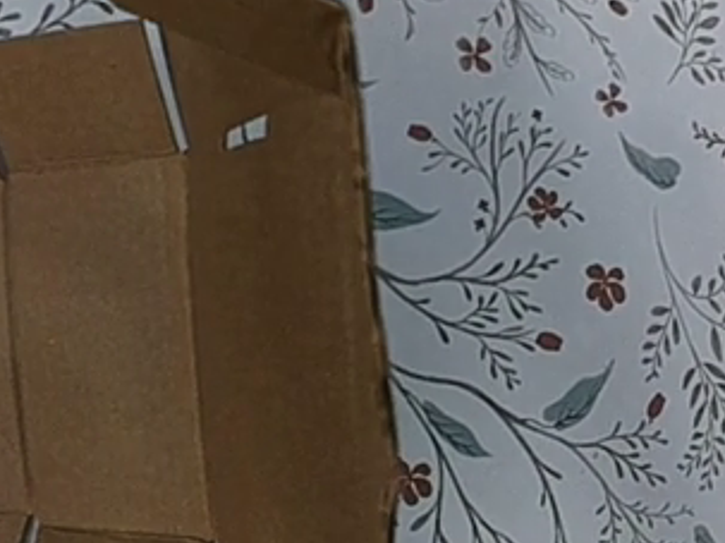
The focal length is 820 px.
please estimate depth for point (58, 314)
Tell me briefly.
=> Looking through the camera, point (58, 314) is about 22.8 cm away.
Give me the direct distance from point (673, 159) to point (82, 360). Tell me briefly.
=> Point (673, 159) and point (82, 360) sit about 21.9 cm from each other.
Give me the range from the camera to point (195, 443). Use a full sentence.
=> As far as I can tell, point (195, 443) is 23.3 cm from the camera.
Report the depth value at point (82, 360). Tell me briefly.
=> Point (82, 360) is at a depth of 22.9 cm.
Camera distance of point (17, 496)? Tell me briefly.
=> From the lens, point (17, 496) is about 22.6 cm away.
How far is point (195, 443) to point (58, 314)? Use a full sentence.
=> Point (58, 314) lies at a distance from point (195, 443) of about 5.5 cm.
